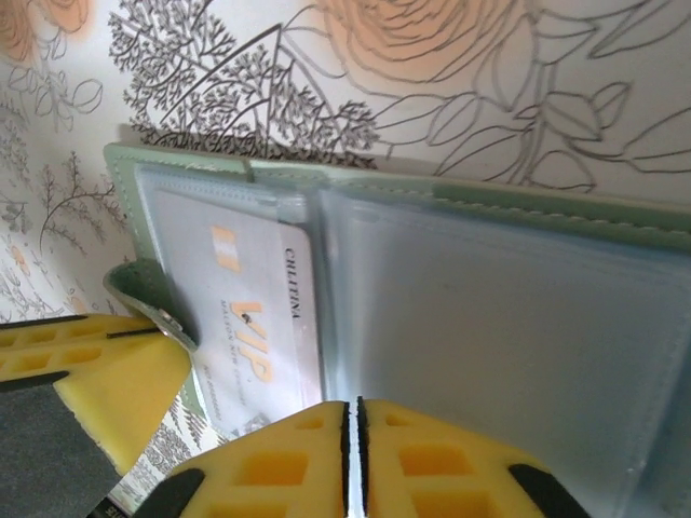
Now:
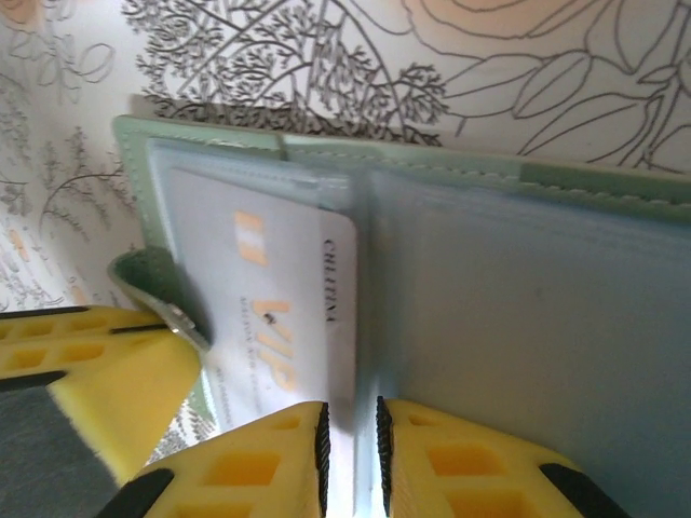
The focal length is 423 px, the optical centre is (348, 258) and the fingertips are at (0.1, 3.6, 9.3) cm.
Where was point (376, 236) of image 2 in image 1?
[326, 245]
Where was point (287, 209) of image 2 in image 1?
[253, 223]
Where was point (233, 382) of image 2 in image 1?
[219, 378]
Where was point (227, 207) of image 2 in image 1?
[205, 222]
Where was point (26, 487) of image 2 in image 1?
[35, 475]
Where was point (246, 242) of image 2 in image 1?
[223, 252]
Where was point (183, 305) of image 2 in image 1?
[171, 310]
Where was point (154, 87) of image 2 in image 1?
[139, 118]
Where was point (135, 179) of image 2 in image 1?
[125, 199]
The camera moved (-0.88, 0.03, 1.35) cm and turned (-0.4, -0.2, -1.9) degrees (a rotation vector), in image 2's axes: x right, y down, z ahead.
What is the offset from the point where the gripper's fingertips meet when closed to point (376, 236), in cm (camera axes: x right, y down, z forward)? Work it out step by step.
Match in image 1: (326, 245)
Lens distortion: small
Without the rotation = (326, 245) rotated by (0.4, 0.2, 1.9) degrees = (328, 241)
Parallax in x = 328 − 376 = -48 px
Pixels from centre = 328 − 348 = -20 px
Depth = (focal length × move right − pixels from centre × move ahead) / parallax = (423 × (-0.88) − (-20) × 1.35) / (-48) = (-372.24 − (-27)) / (-48) = -345.24 / (-48) = 7.2 cm
Right of the camera = (x − centre x) × depth / focal length = (376 − 348) × 7.2 / 423 = 0.5 cm
Down from the camera = (y − centre y) × depth / focal length = (236 − 258) × 7.2 / 423 = -0.4 cm
From the fingertips = (right, down, depth) − fingertips = (0.5, -0.4, 7.2) − (0.1, 3.6, 9.3) = (0.4, -4.0, -2.1) cm
Is that point where the fingertips would close? no
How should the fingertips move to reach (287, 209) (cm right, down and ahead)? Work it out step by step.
Match in image 1: (253, 223)
Lens distortion: small
Without the rotation = (253, 223) rotated by (0.4, 0.2, 1.9) degrees = (256, 217)
Parallax in x = 256 − 287 = -31 px
Pixels from centre = 256 − 348 = -92 px
Depth = (focal length × move right − pixels from centre × move ahead) / parallax = (423 × (-0.88) − (-92) × 1.35) / (-31) = (-372.24 − (-124.2)) / (-31) = -248.04 / (-31) = 8.0 cm
Right of the camera = (x − centre x) × depth / focal length = (287 − 348) × 8.0 / 423 = -1.2 cm
Down from the camera = (y − centre y) × depth / focal length = (209 − 258) × 8.0 / 423 = -0.9 cm
From the fingertips = (right, down, depth) − fingertips = (-1.2, -0.9, 8.0) − (0.1, 3.6, 9.3) = (-1.3, -4.5, -1.3) cm
Is that point where the fingertips would close? no
